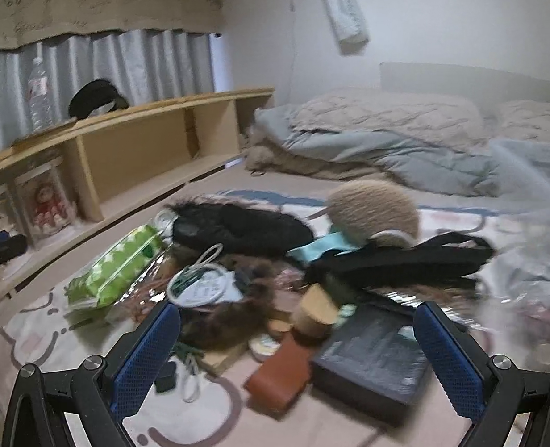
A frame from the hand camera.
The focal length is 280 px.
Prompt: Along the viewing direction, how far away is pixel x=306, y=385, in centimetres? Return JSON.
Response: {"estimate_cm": 23.3}

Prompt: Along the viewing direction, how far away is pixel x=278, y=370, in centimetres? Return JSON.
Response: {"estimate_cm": 23.6}

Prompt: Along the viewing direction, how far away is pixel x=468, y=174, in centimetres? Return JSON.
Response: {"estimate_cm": 61.2}

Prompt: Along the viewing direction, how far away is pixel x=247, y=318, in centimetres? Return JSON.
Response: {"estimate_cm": 28.4}

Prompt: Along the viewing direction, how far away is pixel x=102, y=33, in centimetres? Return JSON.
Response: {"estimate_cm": 75.2}

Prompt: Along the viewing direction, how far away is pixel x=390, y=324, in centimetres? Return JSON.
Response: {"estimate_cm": 24.0}

